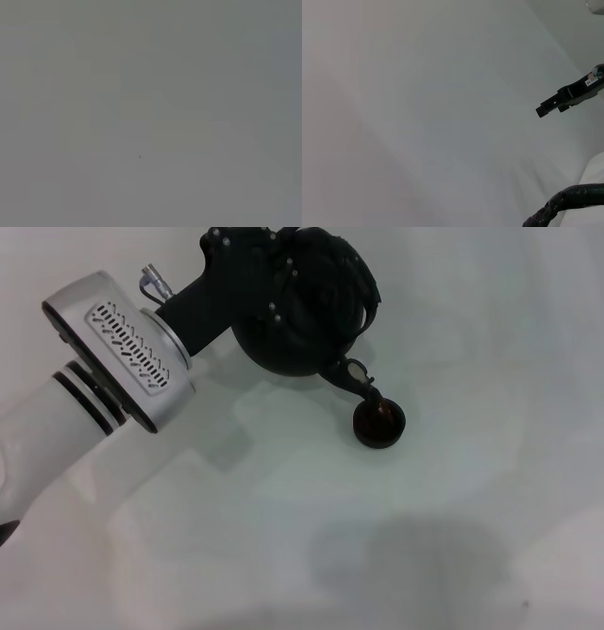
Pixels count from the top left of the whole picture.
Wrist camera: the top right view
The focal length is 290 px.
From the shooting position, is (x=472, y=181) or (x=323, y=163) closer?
(x=323, y=163)

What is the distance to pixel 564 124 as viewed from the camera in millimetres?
701

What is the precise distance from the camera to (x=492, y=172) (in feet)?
1.687

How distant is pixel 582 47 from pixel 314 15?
70.6 centimetres

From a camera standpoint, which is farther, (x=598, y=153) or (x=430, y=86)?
(x=598, y=153)

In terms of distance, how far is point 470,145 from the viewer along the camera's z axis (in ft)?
1.697

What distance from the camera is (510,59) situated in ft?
2.385

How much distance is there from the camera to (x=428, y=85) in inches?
21.11

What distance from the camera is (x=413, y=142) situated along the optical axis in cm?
45.4

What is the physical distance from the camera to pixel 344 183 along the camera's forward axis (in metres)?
0.362

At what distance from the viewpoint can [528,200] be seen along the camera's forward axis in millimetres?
526

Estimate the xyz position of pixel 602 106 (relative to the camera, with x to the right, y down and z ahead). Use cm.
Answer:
(40.9, -2.3, 77.7)

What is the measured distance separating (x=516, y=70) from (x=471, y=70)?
5.76 inches

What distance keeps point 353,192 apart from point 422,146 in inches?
5.16

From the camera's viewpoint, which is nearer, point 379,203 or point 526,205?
point 379,203

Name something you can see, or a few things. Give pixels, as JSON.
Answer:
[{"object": "handle", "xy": [566, 201]}]

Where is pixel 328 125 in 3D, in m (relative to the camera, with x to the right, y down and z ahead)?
(-0.164, 0.015, 0.392)

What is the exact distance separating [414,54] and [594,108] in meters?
0.496
